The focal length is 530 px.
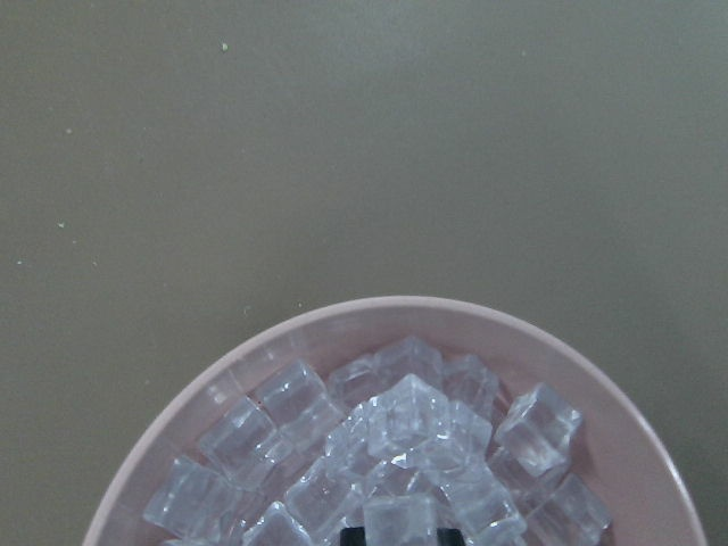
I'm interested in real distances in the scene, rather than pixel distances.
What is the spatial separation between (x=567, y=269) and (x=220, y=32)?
23.5 cm

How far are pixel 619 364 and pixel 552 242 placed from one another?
7.6 cm

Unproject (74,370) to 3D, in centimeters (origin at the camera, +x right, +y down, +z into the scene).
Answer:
(-13.4, 4.4, 24.4)

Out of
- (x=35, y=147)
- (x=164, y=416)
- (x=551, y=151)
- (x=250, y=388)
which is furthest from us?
(x=551, y=151)

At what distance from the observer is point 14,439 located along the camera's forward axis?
233mm

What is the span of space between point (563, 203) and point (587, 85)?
0.270 ft

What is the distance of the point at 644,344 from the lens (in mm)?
295

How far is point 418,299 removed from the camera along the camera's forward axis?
0.568 feet

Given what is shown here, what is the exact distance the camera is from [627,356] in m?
0.291

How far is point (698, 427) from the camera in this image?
0.289 meters

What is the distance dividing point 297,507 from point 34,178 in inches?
8.00

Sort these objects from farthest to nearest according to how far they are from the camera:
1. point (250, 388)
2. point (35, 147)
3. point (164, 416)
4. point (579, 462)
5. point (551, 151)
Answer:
point (551, 151) → point (35, 147) → point (579, 462) → point (250, 388) → point (164, 416)

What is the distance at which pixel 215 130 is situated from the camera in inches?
11.10

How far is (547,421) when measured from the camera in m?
0.199

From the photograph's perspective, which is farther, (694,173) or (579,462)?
(694,173)

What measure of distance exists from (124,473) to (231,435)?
4.3 centimetres

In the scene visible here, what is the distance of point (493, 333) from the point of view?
18.6 centimetres

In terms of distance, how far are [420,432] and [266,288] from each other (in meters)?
0.118

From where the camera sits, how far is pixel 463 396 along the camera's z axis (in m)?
0.206

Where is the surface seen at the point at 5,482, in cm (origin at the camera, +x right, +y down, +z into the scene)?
(-15.7, 9.0, 22.9)

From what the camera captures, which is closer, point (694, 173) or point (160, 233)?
point (160, 233)

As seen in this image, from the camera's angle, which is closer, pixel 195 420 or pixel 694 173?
pixel 195 420

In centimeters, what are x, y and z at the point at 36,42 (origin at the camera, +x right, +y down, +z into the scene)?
(-17.2, -12.3, 27.7)
